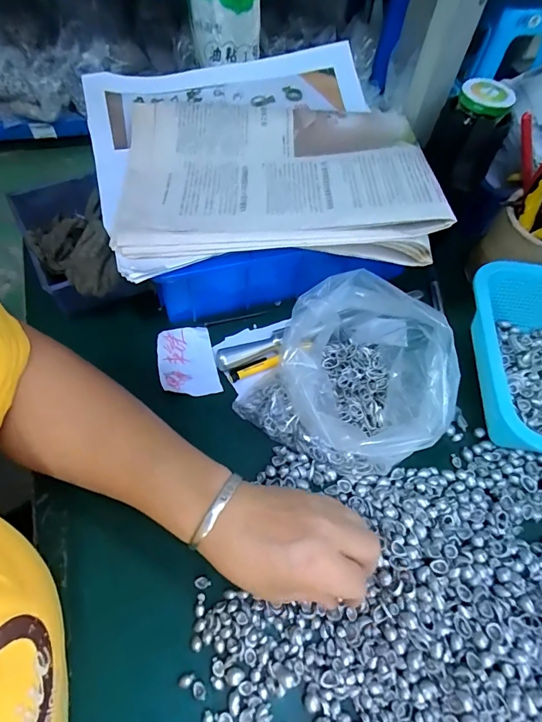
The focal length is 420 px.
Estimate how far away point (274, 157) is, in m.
0.387
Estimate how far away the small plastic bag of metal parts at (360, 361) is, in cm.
34.8
